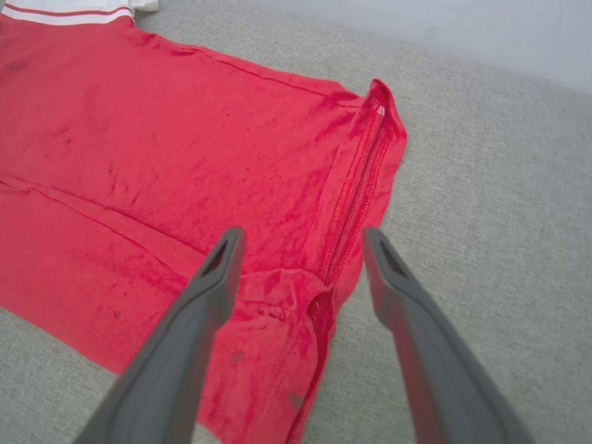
Which one is deeper in the image, the surface at <350, 398> or the surface at <397, 97>?
A. the surface at <397, 97>
B. the surface at <350, 398>
A
